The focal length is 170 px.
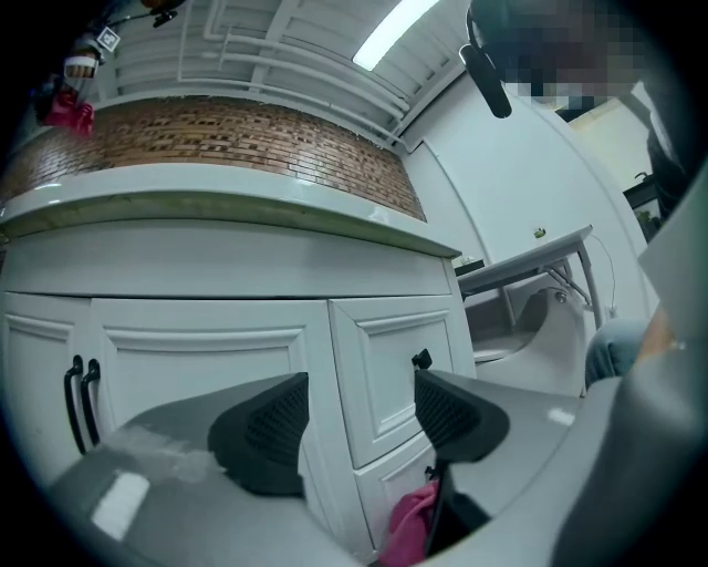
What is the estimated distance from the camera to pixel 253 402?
5.2 centimetres

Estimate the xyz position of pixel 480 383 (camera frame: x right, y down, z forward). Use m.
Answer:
(0.057, 0.046, 0.060)

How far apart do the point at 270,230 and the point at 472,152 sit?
170.2cm

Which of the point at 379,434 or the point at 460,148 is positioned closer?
the point at 379,434

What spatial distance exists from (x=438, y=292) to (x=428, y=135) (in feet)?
6.422

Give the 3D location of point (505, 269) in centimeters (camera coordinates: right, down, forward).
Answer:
(55.1, -5.8, 50.1)

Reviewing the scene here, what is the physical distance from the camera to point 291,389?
7.1cm

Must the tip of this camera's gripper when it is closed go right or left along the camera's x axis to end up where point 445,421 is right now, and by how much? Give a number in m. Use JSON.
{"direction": "right", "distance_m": 0.031}

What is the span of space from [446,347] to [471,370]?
0.124 meters

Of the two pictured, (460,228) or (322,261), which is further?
(460,228)

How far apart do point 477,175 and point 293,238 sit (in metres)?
1.538

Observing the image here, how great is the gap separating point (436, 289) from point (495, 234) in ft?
3.540

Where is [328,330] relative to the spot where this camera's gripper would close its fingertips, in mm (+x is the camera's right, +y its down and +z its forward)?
(-42, -1, 78)

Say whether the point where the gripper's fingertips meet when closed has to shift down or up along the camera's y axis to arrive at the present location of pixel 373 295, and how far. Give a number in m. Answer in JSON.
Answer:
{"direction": "up", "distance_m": 0.039}

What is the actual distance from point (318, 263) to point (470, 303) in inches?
48.39

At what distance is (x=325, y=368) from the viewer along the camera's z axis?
17.3 centimetres

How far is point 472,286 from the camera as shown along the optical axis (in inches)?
24.31

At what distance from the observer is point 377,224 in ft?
0.763

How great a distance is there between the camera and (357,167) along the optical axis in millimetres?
1158

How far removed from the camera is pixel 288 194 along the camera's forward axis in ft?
0.551

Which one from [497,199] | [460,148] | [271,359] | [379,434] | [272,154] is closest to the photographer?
[271,359]

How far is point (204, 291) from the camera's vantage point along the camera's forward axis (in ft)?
0.436

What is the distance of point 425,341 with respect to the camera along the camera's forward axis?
0.268m

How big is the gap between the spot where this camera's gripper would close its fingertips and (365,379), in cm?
10.3

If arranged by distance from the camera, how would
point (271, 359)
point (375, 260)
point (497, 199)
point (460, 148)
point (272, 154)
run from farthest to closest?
point (460, 148), point (497, 199), point (272, 154), point (375, 260), point (271, 359)

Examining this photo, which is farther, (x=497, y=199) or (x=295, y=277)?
(x=497, y=199)

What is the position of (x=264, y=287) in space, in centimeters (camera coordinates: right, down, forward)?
(-10.0, 0.2, 16.7)
